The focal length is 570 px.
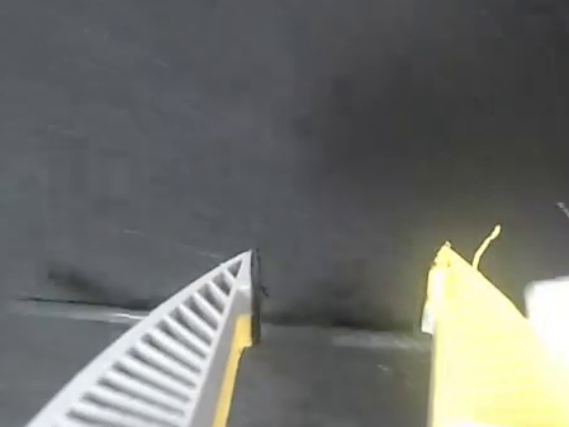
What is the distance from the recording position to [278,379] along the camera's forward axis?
168 mm

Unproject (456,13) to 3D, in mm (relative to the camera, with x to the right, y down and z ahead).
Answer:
(42, -49, 137)

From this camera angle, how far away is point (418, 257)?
155 millimetres

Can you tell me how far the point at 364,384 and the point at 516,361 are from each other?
3.16 inches

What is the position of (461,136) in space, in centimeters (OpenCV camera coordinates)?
(4.6, -2.0, 14.6)

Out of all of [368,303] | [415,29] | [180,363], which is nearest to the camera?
[180,363]

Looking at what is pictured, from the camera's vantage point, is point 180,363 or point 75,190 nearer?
point 180,363

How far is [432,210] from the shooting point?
0.497 feet

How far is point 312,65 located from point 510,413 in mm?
93

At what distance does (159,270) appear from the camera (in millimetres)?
162

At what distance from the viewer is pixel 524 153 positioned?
0.479 ft

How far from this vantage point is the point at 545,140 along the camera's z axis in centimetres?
14.5

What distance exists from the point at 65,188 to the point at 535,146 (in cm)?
12.4

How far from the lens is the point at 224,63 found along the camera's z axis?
145 millimetres

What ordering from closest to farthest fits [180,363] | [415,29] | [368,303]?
[180,363] → [415,29] → [368,303]

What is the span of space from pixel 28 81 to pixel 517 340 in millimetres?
129

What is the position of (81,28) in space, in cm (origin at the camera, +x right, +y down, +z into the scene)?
(-5.0, -4.6, 14.4)

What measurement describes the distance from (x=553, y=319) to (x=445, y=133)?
58mm

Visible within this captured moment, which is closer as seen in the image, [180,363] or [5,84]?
[180,363]

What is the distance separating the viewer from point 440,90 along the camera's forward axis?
0.143 metres

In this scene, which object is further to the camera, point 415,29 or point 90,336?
point 90,336

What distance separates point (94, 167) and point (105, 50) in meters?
0.031

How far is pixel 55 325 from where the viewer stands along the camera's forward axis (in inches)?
6.64
